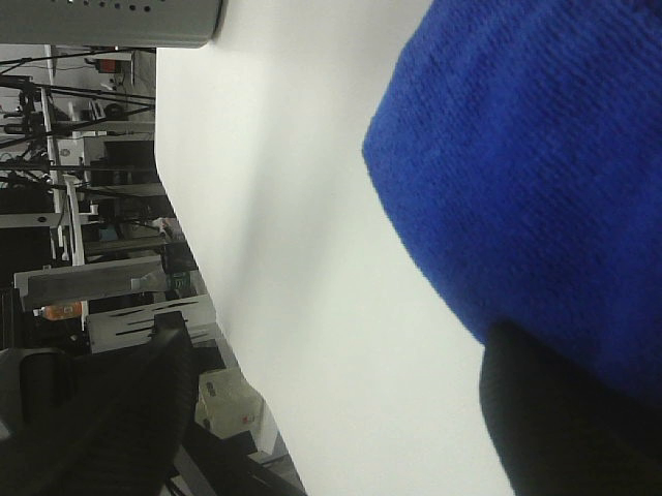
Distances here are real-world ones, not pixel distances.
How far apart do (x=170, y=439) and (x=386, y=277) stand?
120 millimetres

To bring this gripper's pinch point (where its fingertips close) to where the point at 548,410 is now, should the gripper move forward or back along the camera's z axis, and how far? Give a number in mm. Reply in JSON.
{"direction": "back", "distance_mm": 30}

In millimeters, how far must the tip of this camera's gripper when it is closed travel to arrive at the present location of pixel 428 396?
92

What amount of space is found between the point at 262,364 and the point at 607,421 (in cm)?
29.9

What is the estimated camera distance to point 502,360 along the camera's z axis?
0.108 meters

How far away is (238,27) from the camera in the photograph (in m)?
0.302

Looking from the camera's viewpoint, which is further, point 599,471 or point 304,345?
point 304,345

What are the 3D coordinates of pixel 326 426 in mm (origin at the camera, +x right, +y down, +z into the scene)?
(-3, 107, 283)

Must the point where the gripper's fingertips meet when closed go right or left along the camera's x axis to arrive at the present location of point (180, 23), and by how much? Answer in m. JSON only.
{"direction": "left", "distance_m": 0.094}

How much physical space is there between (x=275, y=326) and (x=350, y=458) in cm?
9.3

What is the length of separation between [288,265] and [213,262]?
0.476ft

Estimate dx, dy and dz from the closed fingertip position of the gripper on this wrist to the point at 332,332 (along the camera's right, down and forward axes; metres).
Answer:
(0.000, 0.020, 0.138)

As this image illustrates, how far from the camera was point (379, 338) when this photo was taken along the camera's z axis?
0.731ft

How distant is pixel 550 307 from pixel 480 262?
0.018 metres

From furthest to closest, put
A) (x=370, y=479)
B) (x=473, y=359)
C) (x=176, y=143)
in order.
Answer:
(x=176, y=143) > (x=370, y=479) > (x=473, y=359)

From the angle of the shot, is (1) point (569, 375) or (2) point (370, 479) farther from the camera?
(2) point (370, 479)

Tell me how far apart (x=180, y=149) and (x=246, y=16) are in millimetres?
188

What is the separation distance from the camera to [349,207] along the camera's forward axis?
0.227m

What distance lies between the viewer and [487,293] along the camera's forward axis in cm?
12.0

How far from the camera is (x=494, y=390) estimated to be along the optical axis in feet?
0.370

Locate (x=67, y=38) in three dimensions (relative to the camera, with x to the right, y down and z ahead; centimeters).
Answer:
(-15.5, -11.3, 30.8)

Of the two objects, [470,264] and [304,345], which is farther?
[304,345]

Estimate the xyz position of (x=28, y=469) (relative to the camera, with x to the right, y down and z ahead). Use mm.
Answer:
(-39, 31, 67)

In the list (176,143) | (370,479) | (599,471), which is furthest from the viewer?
(176,143)

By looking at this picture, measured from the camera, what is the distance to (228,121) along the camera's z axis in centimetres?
34.1

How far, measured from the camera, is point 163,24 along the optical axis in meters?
0.322

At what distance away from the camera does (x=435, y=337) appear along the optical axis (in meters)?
0.190
